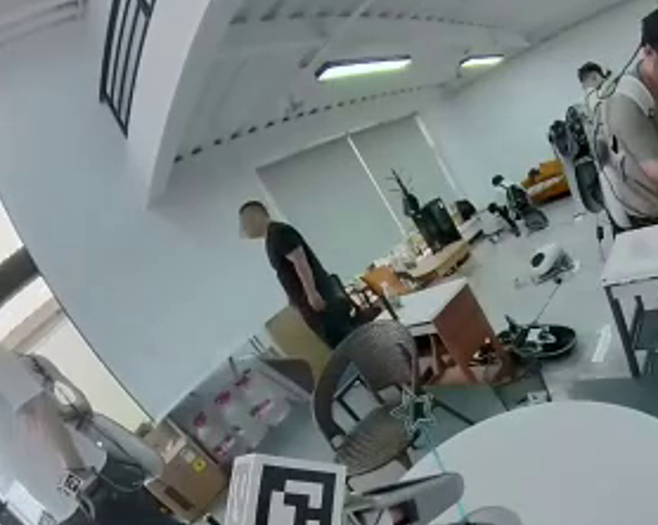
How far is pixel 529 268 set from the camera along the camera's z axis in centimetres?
346.5

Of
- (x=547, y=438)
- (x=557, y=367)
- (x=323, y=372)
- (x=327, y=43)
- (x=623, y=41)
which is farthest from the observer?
(x=623, y=41)

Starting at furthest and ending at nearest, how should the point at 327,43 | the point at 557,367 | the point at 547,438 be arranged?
the point at 327,43, the point at 557,367, the point at 547,438

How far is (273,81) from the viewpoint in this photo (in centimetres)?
361.2

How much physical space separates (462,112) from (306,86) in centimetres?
306.9

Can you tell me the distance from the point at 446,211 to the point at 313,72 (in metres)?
2.722

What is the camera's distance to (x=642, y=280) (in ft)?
2.815

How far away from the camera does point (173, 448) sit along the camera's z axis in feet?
9.293

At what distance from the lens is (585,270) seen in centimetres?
264.7

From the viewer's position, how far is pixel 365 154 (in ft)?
17.748

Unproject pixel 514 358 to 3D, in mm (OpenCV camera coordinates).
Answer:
(1175, 603, 2038)

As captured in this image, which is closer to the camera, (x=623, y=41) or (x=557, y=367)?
(x=557, y=367)

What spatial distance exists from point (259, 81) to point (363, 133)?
2324 millimetres

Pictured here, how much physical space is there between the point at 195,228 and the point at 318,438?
8.466ft

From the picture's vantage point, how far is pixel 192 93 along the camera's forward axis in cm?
254.9

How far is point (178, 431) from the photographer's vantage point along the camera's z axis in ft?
9.810

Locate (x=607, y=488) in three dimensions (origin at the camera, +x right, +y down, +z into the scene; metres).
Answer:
(0.296, 0.252, 0.261)

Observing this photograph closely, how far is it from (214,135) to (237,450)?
10.388ft

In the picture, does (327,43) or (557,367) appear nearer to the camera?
(557,367)

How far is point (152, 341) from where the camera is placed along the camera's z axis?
3661 mm

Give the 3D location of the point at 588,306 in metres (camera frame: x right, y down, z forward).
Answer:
(1.870, 0.255, 2.150)

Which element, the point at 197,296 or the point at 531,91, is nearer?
the point at 197,296

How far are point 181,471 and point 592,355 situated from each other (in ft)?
10.437
